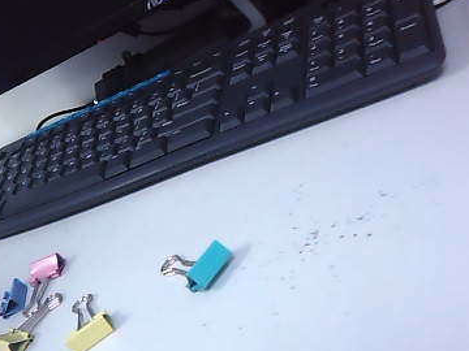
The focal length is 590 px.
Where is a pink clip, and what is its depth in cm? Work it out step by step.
Position in the image: (44, 269)
Edges: (30, 274), (64, 261)
Apparent size = √((64 − 30)² + (274 − 261)²) = 36 px
Actual size ≈ 2.5 cm
Depth = focal length × actual size / apparent size = 590 × 2.5 / 36 = 41.0 cm
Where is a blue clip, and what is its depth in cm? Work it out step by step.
Position in the image: (13, 302)
Edges: (7, 318), (21, 281)
Apparent size = √((21 − 7)² + (318 − 281)²) = 40 px
Actual size ≈ 2.7 cm
Depth = focal length × actual size / apparent size = 590 × 2.7 / 40 = 39.8 cm
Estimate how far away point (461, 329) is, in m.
0.21
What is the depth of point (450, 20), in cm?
38.9
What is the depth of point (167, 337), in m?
0.29
